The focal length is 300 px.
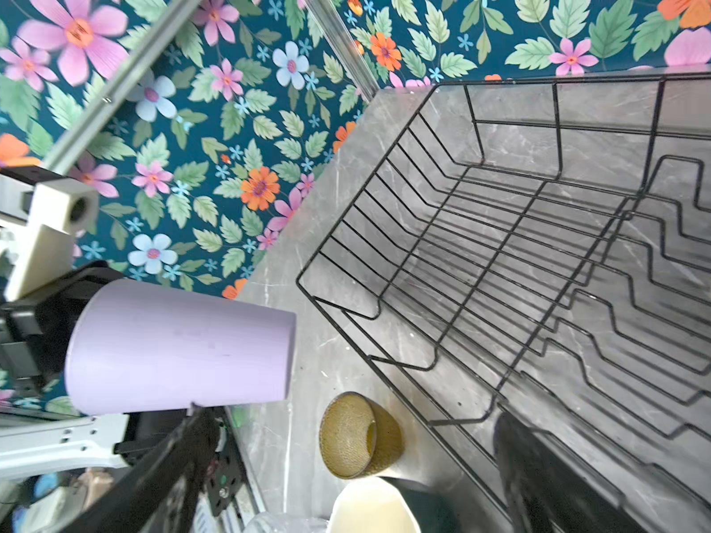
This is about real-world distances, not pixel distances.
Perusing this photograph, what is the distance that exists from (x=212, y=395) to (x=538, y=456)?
19.0cm

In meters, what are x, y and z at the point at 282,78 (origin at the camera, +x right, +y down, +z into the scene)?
(-0.170, -0.413, 0.682)

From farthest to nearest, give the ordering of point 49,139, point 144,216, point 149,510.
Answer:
point 144,216, point 49,139, point 149,510

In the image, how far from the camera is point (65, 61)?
47.9 centimetres

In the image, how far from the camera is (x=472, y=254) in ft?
1.322

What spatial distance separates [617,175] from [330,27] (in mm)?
648

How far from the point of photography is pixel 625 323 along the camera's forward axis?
0.920 ft

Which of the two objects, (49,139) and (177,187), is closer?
(49,139)

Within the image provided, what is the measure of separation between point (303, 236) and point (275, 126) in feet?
0.892

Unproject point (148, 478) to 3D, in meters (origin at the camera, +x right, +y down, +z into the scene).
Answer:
(-0.045, 0.043, 0.065)

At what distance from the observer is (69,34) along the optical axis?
1.549 feet

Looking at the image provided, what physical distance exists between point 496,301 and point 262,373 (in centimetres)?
25.8

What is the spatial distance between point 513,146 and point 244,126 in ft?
1.824

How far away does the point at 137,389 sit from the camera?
0.184 meters

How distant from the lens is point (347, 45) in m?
0.710

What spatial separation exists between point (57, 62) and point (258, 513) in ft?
2.404

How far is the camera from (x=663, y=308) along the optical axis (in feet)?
0.884

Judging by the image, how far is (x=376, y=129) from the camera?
0.679 meters

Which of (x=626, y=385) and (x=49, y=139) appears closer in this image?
(x=626, y=385)

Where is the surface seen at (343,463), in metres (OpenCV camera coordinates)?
(-0.013, 0.196, 0.323)

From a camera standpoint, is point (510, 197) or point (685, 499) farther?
point (510, 197)

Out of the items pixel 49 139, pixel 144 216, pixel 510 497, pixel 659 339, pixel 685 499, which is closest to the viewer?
pixel 510 497

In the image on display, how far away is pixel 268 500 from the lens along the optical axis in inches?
16.60
